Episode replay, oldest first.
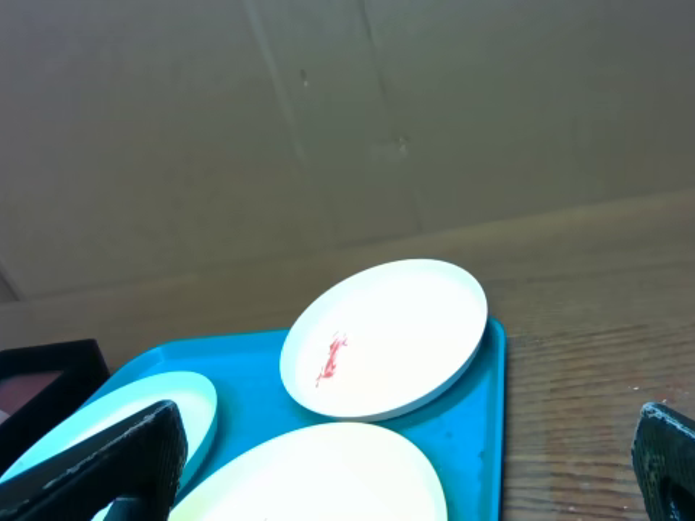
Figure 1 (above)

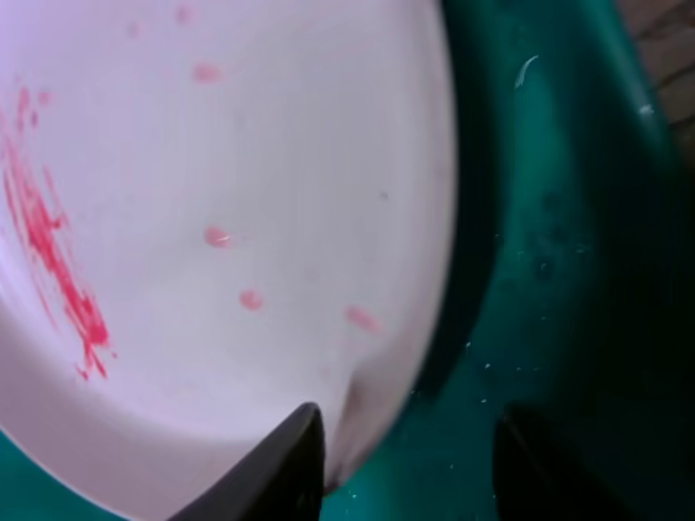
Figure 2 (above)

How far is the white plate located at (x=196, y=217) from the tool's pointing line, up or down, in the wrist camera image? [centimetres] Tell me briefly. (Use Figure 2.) 3.3cm up relative to the gripper axis.
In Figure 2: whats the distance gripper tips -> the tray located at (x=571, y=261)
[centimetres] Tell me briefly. Estimated at 4.7cm.
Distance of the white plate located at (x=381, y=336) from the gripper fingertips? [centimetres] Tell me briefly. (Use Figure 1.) Looks like 34.0cm.
